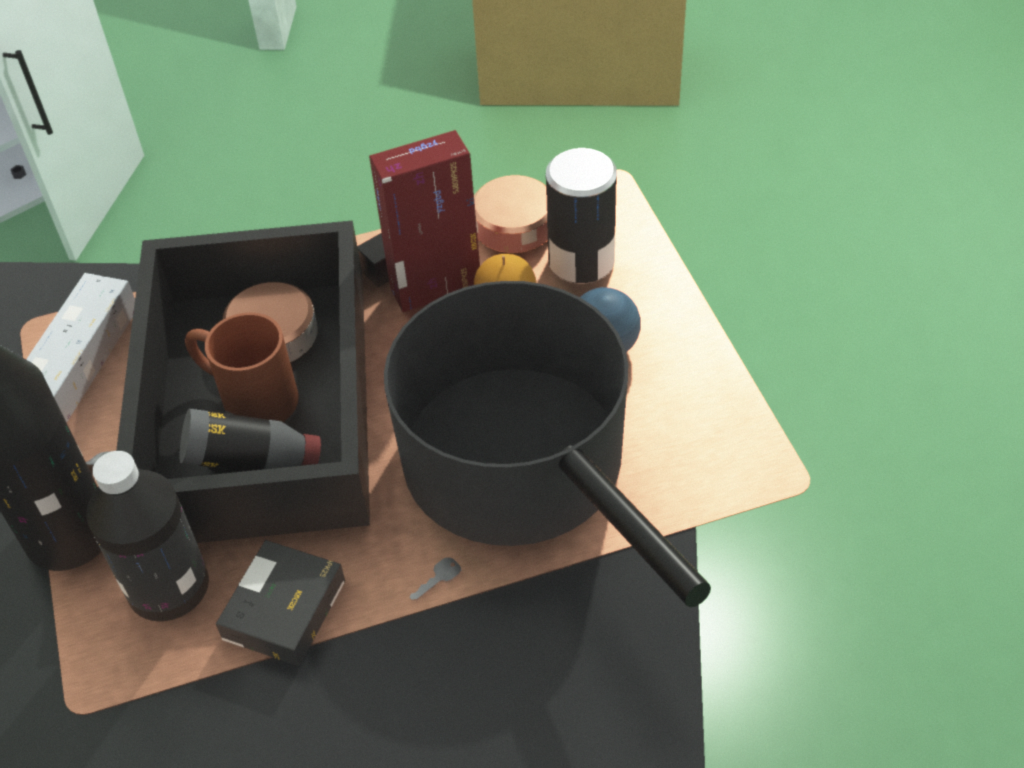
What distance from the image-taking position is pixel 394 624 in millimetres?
1066

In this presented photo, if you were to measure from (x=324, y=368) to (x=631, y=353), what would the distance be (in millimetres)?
288

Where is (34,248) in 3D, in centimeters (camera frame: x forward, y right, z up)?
(252.9, -91.3, 25.9)

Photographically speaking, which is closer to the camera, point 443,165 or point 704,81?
point 443,165

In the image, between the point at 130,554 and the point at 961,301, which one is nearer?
the point at 130,554

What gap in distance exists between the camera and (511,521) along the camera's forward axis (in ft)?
3.534

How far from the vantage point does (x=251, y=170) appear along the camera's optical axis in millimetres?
2648

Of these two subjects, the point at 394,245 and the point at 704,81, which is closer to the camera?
the point at 394,245

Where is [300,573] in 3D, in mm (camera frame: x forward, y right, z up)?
(1066, -170, -153)

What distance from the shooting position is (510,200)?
132.9 centimetres

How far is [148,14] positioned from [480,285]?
2.168 metres

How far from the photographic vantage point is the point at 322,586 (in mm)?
1058

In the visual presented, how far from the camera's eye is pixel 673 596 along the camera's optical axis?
1.071 metres

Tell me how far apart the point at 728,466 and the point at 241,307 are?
475 millimetres

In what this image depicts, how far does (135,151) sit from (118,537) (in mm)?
1822

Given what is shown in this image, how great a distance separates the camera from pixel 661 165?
8.547 ft

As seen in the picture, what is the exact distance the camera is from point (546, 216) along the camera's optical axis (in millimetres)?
1314

